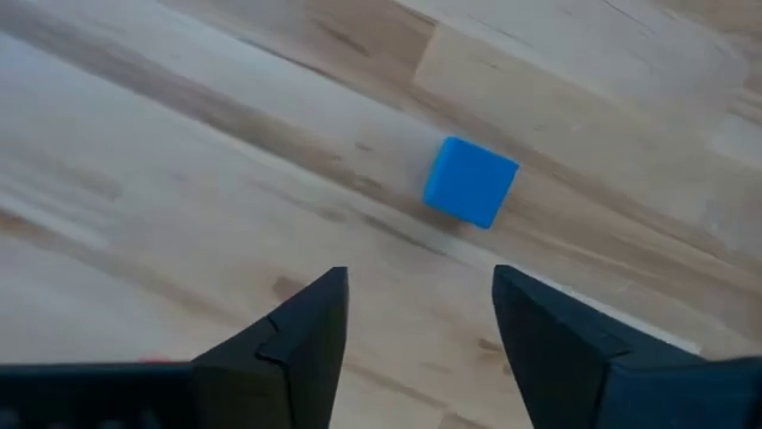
Planning a pinch grasp: is the blue block narrower than the 0.02 m finger gap?
(A) No
(B) Yes
A
Camera distance of the blue block?
(A) 0.11 m
(B) 0.16 m
(C) 0.23 m
B
